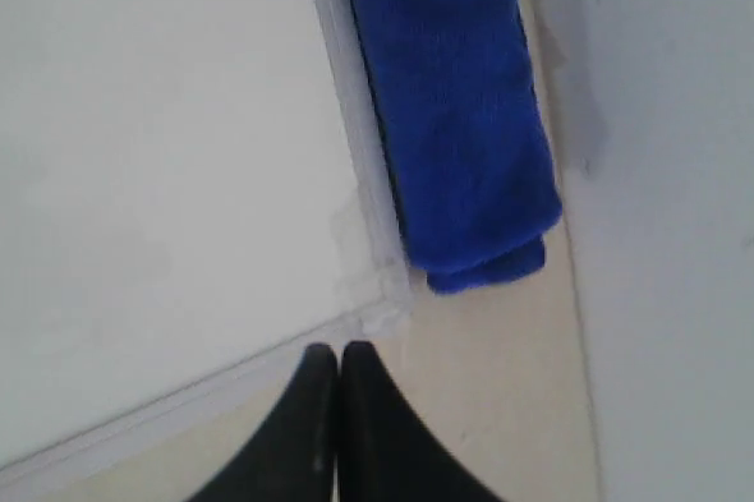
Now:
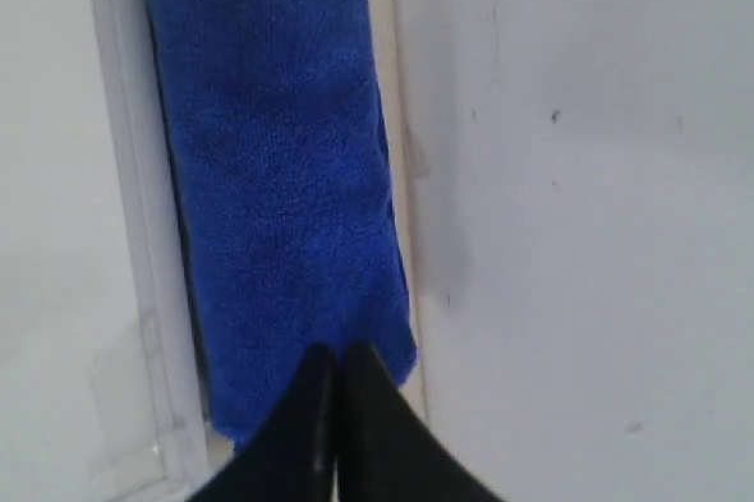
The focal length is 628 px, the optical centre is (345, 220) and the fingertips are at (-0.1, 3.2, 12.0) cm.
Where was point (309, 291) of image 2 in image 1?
[475, 156]
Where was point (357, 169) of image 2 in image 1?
[504, 56]
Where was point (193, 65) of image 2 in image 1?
out of view
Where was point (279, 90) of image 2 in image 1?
[441, 2]
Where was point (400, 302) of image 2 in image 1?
[546, 164]
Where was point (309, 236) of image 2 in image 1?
[473, 114]
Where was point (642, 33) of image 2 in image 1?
out of view
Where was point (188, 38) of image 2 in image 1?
out of view
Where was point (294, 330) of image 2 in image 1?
[467, 185]
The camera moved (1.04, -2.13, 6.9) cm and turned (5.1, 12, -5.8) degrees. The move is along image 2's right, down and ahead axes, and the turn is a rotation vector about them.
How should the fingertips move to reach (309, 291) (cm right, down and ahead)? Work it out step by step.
In image 1: (475, 156)
Lens distortion: small
Corrected for the turn = (475, 156) rotated by (-5.1, -12, 5.8) degrees = (344, 220)
Shift in y = 220 - 291 = -71 px
Pixels from centre = 220 - 220 = 0 px
Depth = (focal length * move down - pixels from centre * move ahead) / shift = (628 * (-2.13) - 0 * 6.9) / (-71) = (-1337.64 - 0) / (-71) = -1337.64 / (-71) = 18.8 cm
Right of the camera = (x - centre x) * depth / focal length = (309 - 345) * 18.8 / 628 = -1.1 cm
Down from the camera = (y - centre y) * depth / focal length = (291 - 220) * 18.8 / 628 = 2.1 cm
Offset = (right, down, depth) - fingertips = (-1.1, 2.1, 18.8) - (-0.1, 3.2, 12.0) = (-1.0, -1.1, 6.8) cm
Is that point where the fingertips would close? no
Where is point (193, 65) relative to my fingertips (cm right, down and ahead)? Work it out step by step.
In image 1: out of view, so can't triangulate
Depth ≈ 16.8 cm
Right of the camera = (x - centre x) * depth / focal length = (193 - 345) * 16.8 / 628 = -4.1 cm
Down from the camera = (y - centre y) * depth / focal length = (65 - 220) * 16.8 / 628 = -4.1 cm
Offset = (right, down, depth) - fingertips = (-4.1, -4.1, 16.8) - (-0.1, 3.2, 12.0) = (-4.0, -7.3, 4.8) cm
Is that point where the fingertips would close? no
